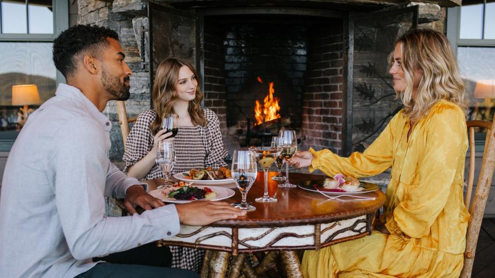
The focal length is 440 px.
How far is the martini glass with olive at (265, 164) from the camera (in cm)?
164.1
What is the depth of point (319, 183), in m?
1.834
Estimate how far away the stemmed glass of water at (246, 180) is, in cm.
145.6
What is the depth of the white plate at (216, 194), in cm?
164.7
